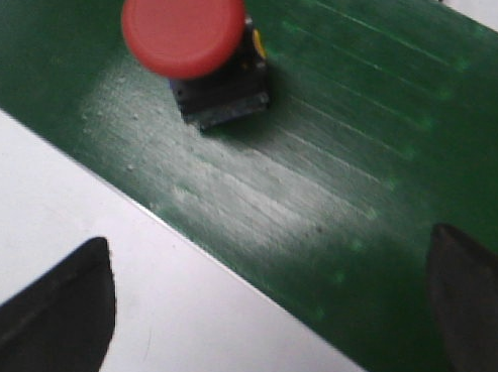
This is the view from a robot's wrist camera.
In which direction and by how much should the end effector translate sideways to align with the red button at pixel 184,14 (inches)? Should be 1.1 inches left.
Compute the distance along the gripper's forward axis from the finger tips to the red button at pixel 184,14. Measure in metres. 0.061 metres in the pointing direction.
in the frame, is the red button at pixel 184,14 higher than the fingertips Yes.
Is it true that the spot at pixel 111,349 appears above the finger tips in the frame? No.
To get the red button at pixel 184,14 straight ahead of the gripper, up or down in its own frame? You'd move up.
